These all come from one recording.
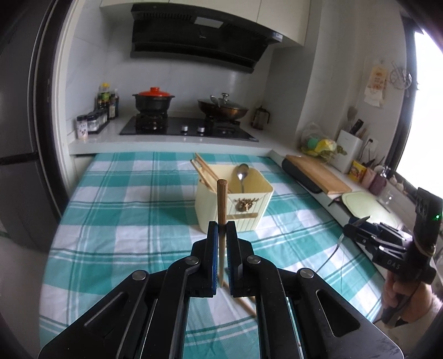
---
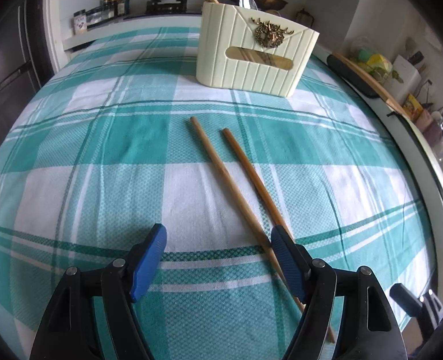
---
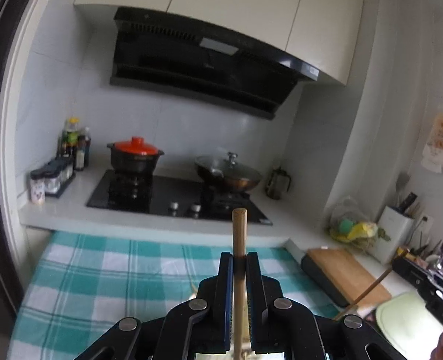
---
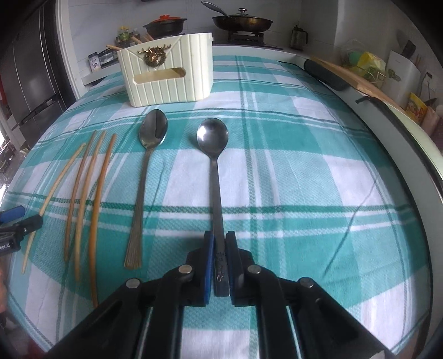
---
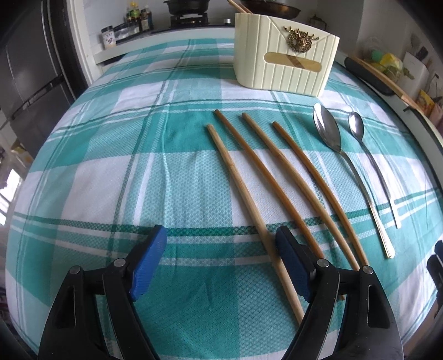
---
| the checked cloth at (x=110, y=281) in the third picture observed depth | 49.8 cm |
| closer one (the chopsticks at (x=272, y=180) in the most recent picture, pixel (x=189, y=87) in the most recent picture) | the chopsticks at (x=272, y=180) in the most recent picture |
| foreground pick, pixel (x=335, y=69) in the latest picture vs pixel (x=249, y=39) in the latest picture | pixel (x=249, y=39) in the latest picture |
